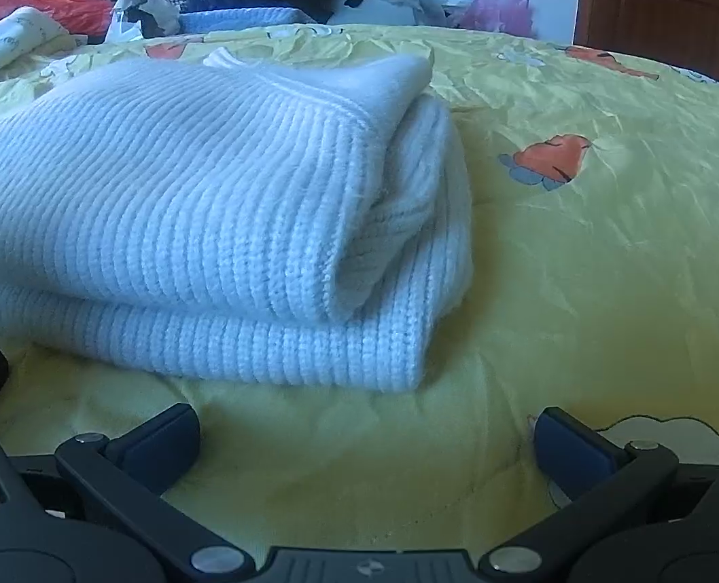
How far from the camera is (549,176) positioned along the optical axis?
280 millimetres

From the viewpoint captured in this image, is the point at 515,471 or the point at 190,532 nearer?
the point at 190,532

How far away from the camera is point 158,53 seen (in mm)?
555

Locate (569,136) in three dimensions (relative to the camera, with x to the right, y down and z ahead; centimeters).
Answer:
(15.2, -11.3, 33.5)

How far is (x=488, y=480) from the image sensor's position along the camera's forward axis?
5.12 inches

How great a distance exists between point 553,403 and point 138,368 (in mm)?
137

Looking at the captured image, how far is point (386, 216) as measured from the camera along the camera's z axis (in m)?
0.159

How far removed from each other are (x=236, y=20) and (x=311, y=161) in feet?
2.897

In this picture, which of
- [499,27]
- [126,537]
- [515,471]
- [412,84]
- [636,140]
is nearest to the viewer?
[126,537]

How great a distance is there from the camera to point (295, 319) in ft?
0.466

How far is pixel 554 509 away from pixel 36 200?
184 millimetres

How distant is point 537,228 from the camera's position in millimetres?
233

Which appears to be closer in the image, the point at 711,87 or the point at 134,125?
the point at 134,125

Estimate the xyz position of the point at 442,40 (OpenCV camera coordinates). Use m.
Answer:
(0.108, -0.333, 0.608)

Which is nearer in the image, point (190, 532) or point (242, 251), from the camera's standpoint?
point (190, 532)

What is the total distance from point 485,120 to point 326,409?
11.27 inches

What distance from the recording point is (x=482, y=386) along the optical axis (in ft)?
0.511

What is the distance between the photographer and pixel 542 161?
0.978 feet

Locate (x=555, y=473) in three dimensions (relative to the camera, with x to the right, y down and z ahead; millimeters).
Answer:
(47, 44, 111)

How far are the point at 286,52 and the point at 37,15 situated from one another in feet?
1.705

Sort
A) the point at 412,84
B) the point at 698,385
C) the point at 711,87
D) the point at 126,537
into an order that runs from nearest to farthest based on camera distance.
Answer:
the point at 126,537
the point at 698,385
the point at 412,84
the point at 711,87

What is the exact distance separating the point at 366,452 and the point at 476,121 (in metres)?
0.290

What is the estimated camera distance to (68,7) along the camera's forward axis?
0.822m
